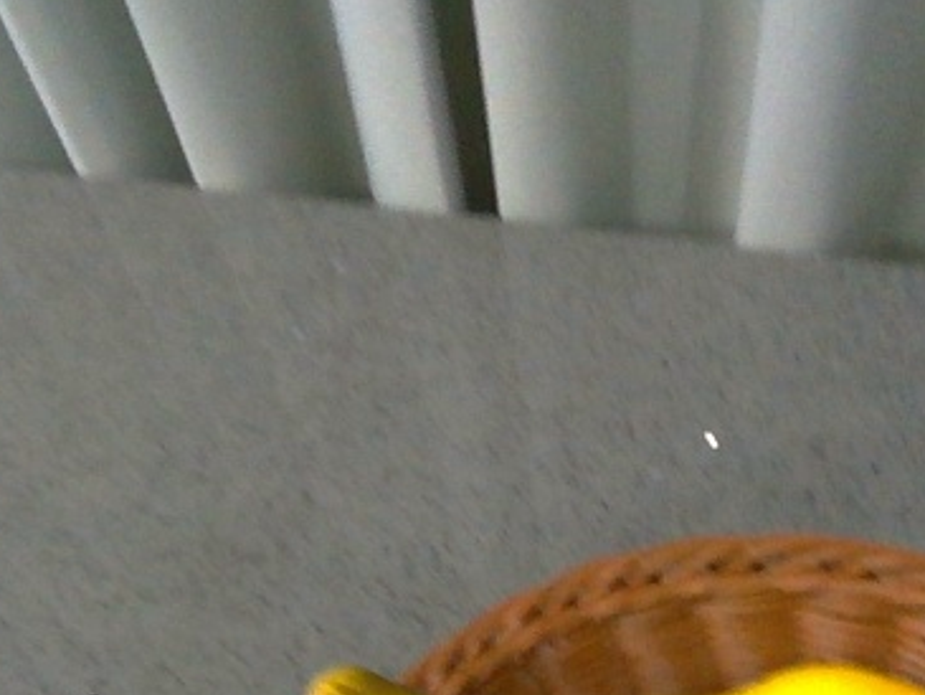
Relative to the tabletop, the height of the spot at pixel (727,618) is 50 millimeters.
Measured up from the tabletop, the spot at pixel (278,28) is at 68 millimeters.
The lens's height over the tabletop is 300 millimeters.
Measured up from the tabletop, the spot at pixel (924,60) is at 72 millimeters.
